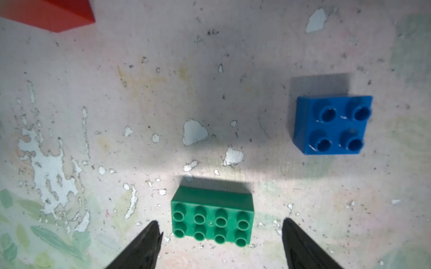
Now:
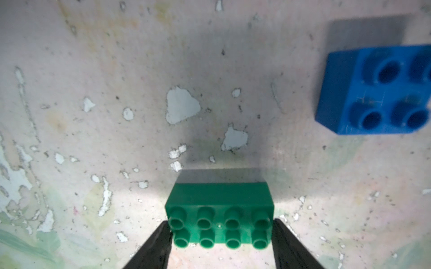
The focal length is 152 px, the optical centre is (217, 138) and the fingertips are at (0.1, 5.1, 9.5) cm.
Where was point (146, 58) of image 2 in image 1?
[171, 101]
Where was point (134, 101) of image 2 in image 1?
[160, 129]
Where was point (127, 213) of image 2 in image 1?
[148, 216]
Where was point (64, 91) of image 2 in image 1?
[112, 122]
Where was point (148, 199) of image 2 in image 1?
[165, 204]
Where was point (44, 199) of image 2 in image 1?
[84, 203]
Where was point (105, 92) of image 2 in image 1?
[141, 123]
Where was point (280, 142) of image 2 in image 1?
[268, 159]
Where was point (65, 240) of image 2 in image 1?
[95, 239]
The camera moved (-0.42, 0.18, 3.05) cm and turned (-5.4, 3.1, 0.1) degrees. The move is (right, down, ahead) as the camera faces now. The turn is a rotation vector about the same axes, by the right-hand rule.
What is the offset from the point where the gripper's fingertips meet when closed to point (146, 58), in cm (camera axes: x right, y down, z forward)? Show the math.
In image 1: (171, 101)
Lens distortion: small, but non-square pixels can throw off triangulation
Estimated depth ~ 7.7 cm
Right of the camera ~ -3.6 cm
Down from the camera ~ -3.8 cm
Offset = (right, down, depth) - fingertips = (-3.6, -3.8, 7.7) - (0.1, 5.1, 9.5) = (-3.7, -8.9, -1.8) cm
Between the fingers? no
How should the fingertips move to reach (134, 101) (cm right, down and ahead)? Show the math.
In image 1: (160, 129)
Lens distortion: small
With the camera's turn undone = (160, 129) rotated by (5.4, -3.1, -0.1) degrees = (150, 114)
Disparity in x = 150 - 134 = 16 px
Pixels from centre = 150 - 217 = -67 px
Depth = (focal length * move right - pixels from centre * move ahead) / disparity = (152 * (-0.42) - (-67) * 3.05) / 16 = (-63.84 - (-204.35)) / 16 = 140.51 / 16 = 8.8 cm
Right of the camera = (x - centre x) * depth / focal length = (134 - 217) * 8.8 / 152 = -4.8 cm
Down from the camera = (y - centre y) * depth / focal length = (101 - 138) * 8.8 / 152 = -2.1 cm
Offset = (right, down, depth) - fingertips = (-4.8, -2.1, 8.8) - (0.1, 5.1, 9.5) = (-4.9, -7.2, -0.7) cm
Between the fingers? no
